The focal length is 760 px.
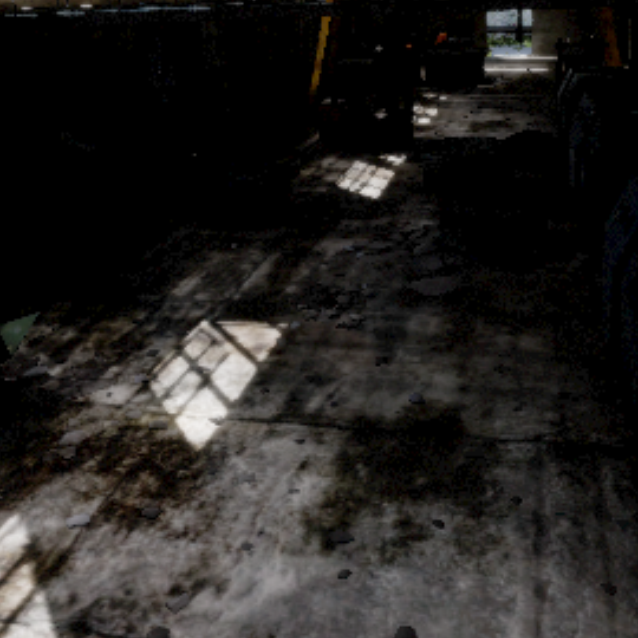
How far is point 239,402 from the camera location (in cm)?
848

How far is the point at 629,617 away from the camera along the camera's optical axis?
5.51 m

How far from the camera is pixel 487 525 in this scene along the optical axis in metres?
6.45

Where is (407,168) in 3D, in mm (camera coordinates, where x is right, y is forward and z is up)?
(2191, 18087, 3741)

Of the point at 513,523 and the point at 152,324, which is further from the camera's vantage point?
the point at 152,324

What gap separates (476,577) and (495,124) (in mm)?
19580

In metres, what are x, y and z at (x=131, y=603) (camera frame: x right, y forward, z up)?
(-1.33, 6.02, -1.97)

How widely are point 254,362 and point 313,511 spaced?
285 centimetres

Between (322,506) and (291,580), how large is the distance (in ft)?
2.76

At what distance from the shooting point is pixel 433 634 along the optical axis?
5.54 meters

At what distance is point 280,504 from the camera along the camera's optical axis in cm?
689

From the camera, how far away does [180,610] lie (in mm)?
5915

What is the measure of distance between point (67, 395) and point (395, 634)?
485 centimetres

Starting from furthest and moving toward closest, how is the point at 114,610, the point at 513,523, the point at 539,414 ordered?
the point at 539,414 > the point at 513,523 > the point at 114,610

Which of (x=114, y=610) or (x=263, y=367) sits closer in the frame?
(x=114, y=610)

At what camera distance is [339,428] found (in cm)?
788

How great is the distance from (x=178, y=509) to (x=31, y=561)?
45.8 inches

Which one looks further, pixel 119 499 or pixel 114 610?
pixel 119 499

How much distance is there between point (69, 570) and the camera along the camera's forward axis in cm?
638

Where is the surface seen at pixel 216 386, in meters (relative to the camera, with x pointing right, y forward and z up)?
(-1.13, 8.84, -0.68)

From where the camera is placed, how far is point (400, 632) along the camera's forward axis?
555cm

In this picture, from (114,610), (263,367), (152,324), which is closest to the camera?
(114,610)

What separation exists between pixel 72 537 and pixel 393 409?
3224mm
